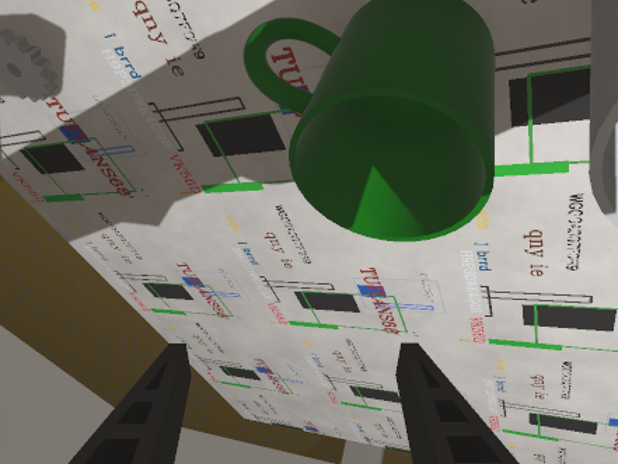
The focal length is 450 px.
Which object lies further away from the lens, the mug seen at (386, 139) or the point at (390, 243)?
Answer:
The point at (390, 243).
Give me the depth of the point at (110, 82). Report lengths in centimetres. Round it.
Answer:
Around 30 cm.
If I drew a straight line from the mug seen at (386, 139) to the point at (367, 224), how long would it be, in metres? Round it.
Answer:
Around 0.07 m.
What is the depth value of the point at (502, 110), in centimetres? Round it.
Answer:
Around 24 cm.
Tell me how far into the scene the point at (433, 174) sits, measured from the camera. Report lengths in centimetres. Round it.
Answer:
Around 23 cm.
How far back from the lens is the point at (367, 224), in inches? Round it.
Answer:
Around 8 in.
